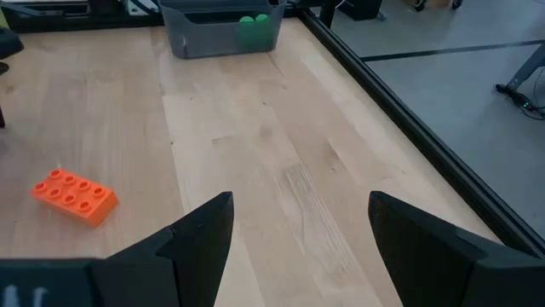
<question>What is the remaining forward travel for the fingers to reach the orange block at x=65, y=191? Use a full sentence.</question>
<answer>Along the gripper's pointing direction, the orange block at x=65, y=191 lies ahead of the fingertips by 12 cm.</answer>
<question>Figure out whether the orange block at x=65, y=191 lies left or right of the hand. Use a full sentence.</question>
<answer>Relative to the end effector, the orange block at x=65, y=191 falls on the left.</answer>
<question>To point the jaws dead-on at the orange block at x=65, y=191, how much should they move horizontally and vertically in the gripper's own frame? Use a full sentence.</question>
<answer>In gripper coordinates, pointing the fingers straight at the orange block at x=65, y=191 calls for a shift of 20 cm to the left and 6 cm down.</answer>
